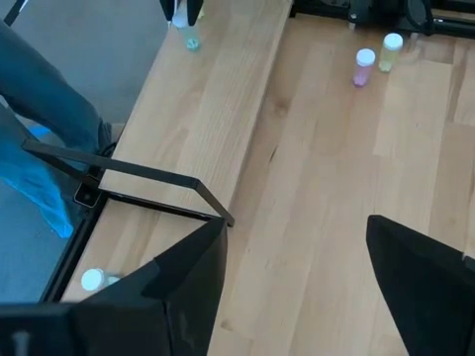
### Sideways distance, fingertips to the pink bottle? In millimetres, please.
right by 130

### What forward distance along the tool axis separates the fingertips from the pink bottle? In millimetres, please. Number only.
410

